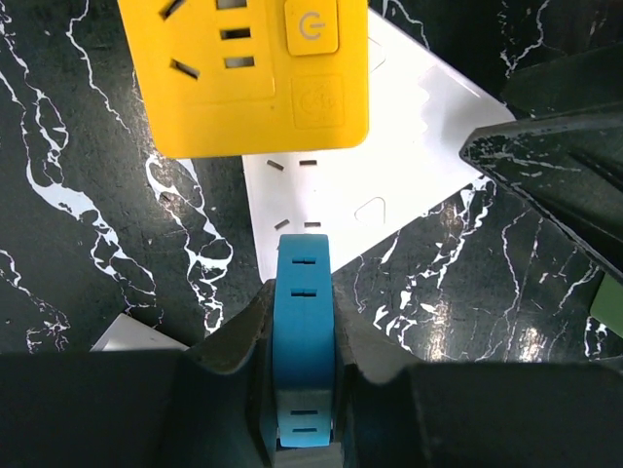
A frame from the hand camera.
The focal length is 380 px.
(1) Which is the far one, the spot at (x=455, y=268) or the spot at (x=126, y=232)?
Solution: The spot at (x=455, y=268) is further.
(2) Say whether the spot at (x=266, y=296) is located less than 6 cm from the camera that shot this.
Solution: no
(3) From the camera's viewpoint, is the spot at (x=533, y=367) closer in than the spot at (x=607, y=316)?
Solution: yes
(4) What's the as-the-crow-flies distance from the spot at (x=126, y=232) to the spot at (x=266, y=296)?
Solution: Estimated: 12.0 cm.
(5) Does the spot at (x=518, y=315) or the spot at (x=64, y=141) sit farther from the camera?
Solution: The spot at (x=518, y=315) sits farther back.
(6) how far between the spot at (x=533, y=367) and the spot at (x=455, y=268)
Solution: It's about 22.3 cm.
